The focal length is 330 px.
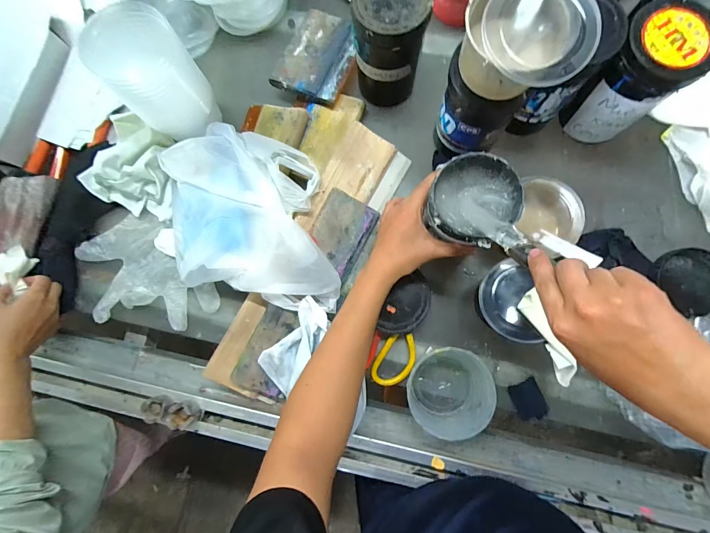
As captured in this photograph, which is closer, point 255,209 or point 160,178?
point 255,209

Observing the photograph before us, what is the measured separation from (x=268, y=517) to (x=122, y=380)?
0.355m

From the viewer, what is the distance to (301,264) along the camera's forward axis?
461 millimetres

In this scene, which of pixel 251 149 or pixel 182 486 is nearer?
pixel 251 149

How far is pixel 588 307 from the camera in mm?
245

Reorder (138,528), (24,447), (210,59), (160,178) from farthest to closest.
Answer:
(138,528), (210,59), (160,178), (24,447)

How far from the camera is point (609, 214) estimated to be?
552 millimetres

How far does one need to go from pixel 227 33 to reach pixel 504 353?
2.452ft

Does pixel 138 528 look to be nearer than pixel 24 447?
No

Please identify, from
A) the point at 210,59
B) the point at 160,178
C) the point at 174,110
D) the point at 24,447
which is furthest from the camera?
the point at 210,59

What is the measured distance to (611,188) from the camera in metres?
0.564

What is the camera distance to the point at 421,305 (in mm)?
508

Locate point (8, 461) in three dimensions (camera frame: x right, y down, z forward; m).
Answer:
(-0.385, 0.216, 0.367)

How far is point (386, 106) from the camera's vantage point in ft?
1.951

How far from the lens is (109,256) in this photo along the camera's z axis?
56.6 cm

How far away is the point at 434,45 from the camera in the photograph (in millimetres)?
615

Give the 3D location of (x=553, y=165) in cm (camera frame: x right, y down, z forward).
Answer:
(34.4, -17.5, 57.4)

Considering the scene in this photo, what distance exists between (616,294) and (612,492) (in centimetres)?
43.2

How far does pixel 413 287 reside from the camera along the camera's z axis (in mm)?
514

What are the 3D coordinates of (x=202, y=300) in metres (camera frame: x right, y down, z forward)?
(-0.257, 0.056, 0.555)

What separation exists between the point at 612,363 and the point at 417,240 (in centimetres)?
24.0

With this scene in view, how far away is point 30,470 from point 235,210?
39.4 centimetres

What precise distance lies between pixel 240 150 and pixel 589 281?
0.475 m
